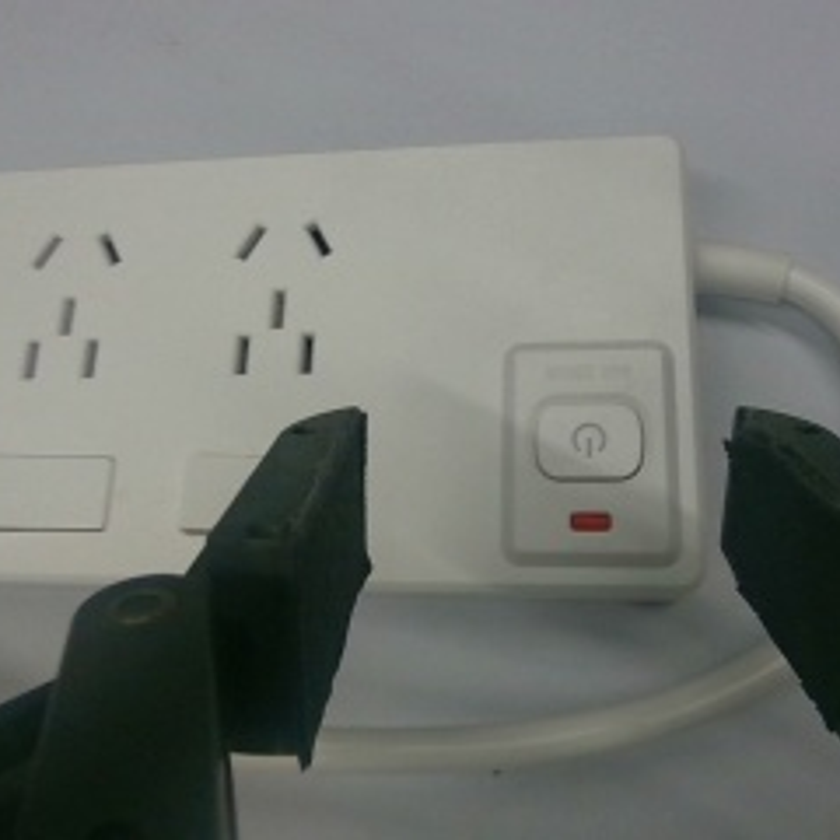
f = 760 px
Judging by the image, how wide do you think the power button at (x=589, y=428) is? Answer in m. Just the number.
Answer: 0.017
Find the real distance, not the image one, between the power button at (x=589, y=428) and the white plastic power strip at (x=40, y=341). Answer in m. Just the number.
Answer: 0.107
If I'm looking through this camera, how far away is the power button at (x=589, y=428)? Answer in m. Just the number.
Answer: 0.127
